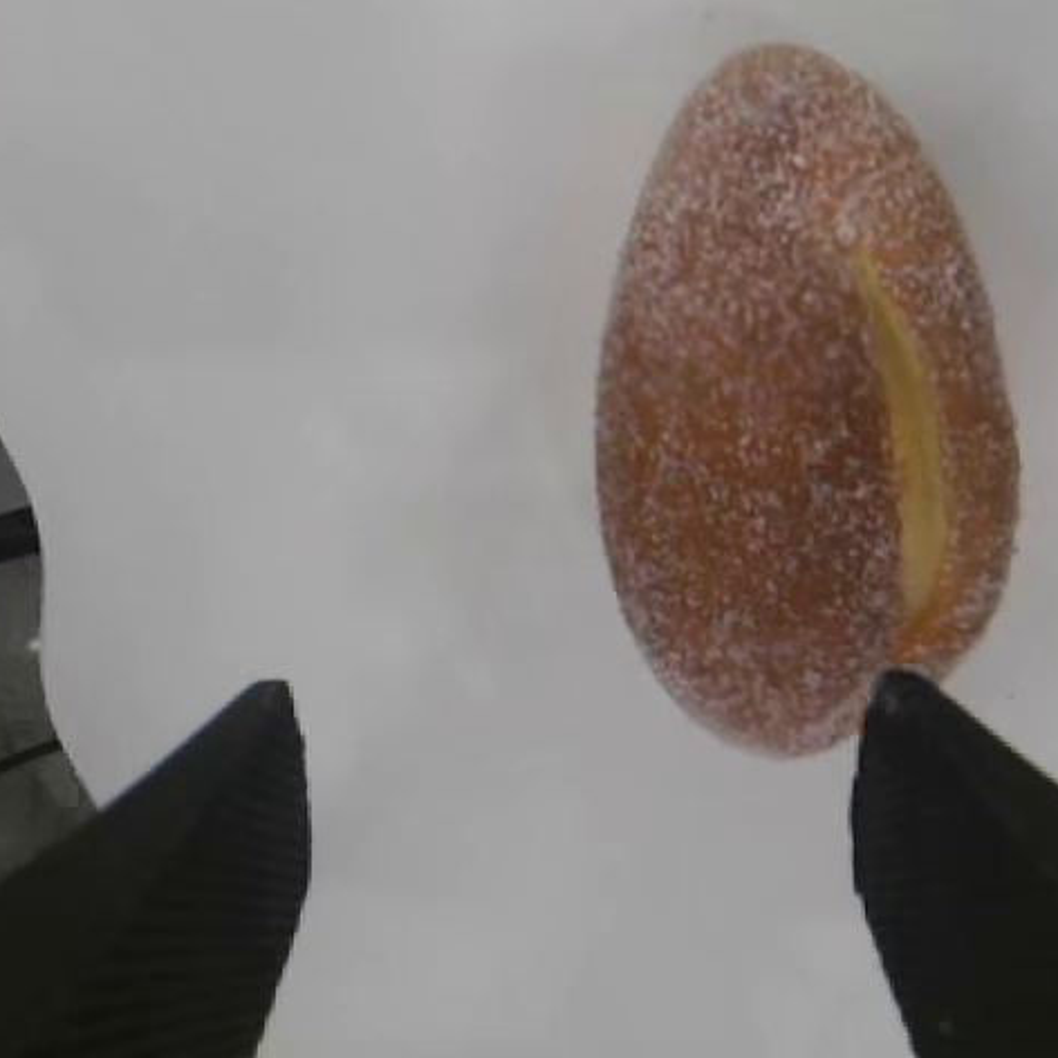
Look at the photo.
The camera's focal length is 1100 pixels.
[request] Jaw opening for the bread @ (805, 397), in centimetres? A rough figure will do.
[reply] 6
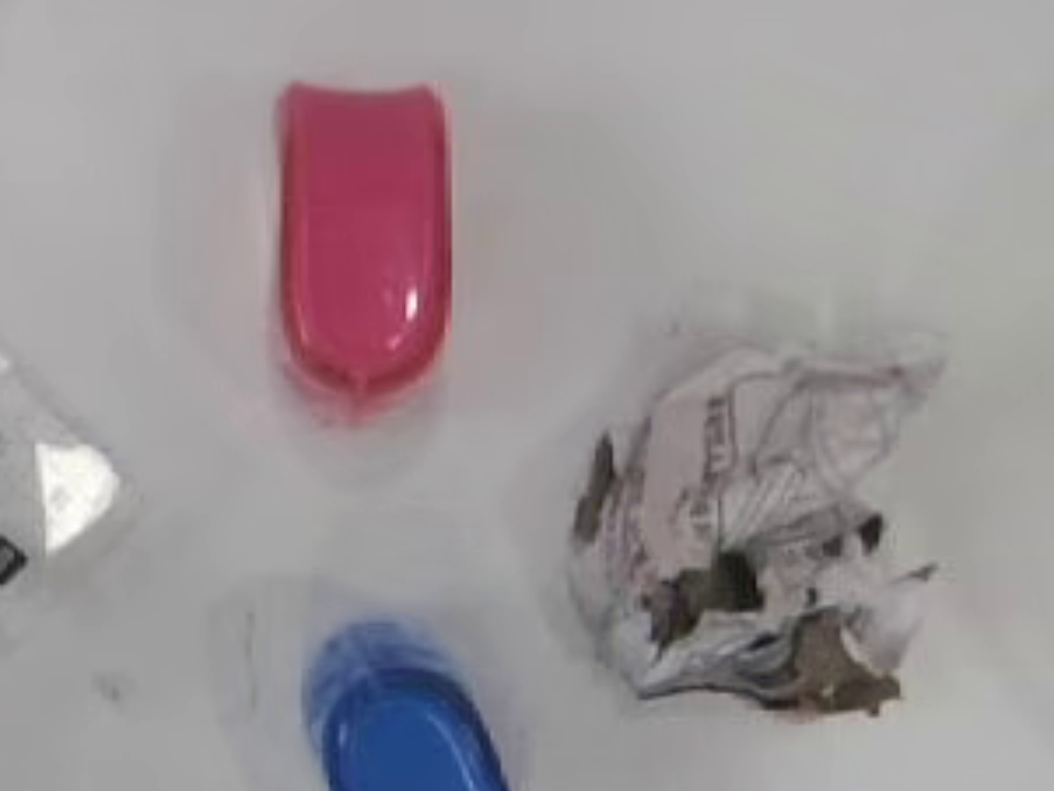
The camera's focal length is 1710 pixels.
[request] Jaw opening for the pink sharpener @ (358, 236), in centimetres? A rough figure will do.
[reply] 2
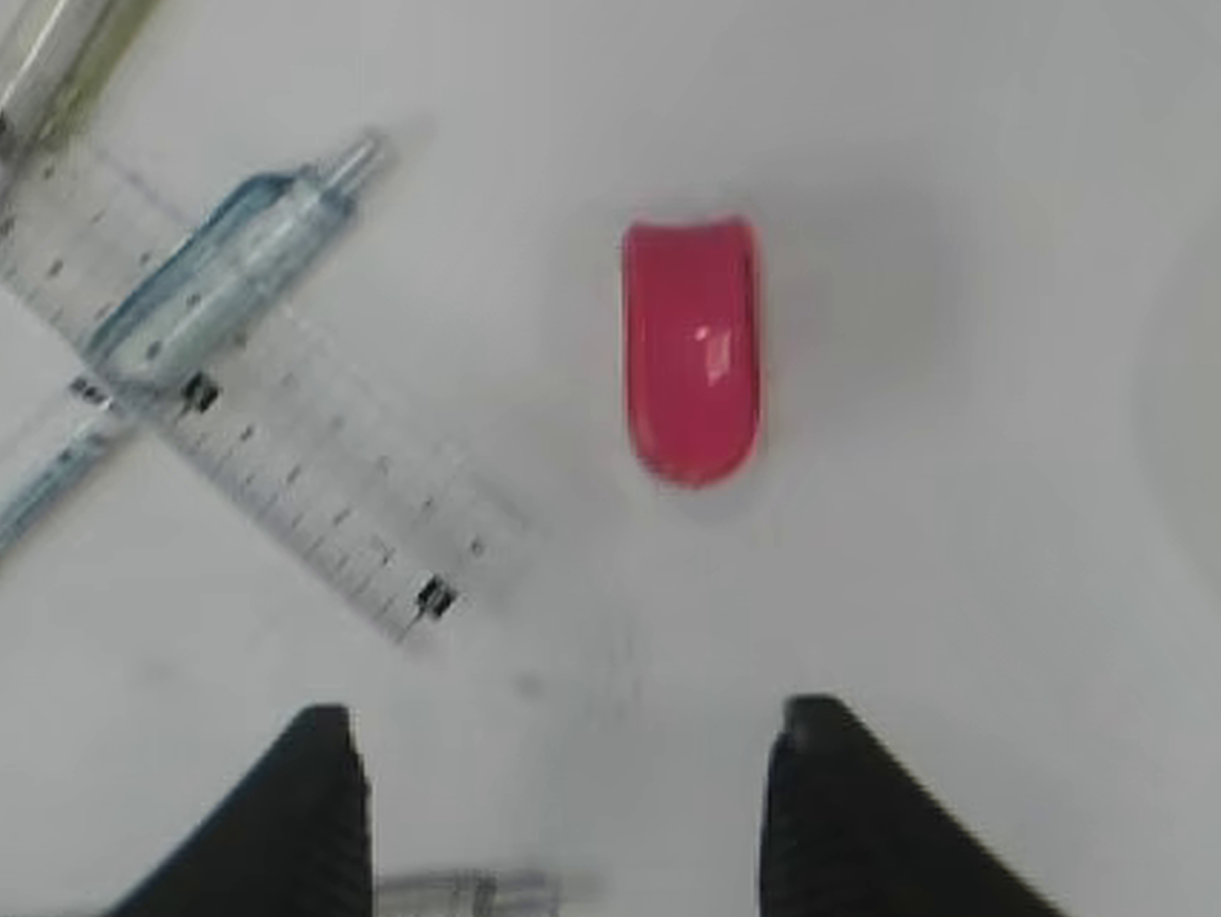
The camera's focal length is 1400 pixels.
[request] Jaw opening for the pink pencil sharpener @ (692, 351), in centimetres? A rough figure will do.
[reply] 2
